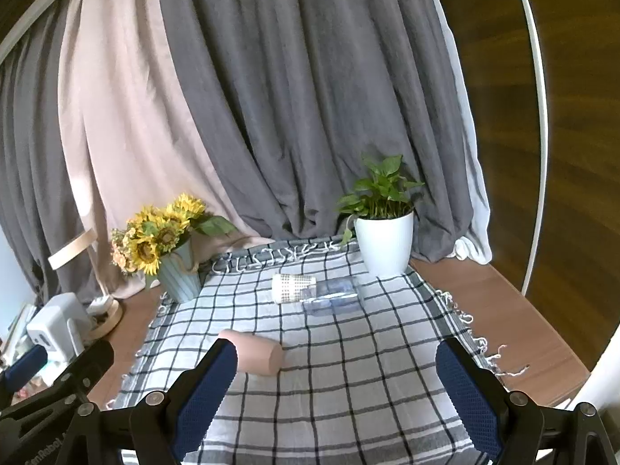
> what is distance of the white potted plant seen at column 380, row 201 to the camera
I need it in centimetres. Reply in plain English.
The white potted plant seen at column 380, row 201 sits 59.0 cm from the camera.
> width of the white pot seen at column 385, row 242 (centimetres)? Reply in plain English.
The span of the white pot seen at column 385, row 242 from edge to edge is 12.0 cm.
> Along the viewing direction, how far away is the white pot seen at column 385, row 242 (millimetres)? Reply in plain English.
The depth of the white pot seen at column 385, row 242 is 587 mm.
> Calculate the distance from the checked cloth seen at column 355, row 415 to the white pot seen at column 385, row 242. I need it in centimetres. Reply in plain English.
Going straight from the checked cloth seen at column 355, row 415 to the white pot seen at column 385, row 242 covers 36.4 cm.
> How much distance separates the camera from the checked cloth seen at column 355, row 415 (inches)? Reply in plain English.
The checked cloth seen at column 355, row 415 sits 13.7 in from the camera.
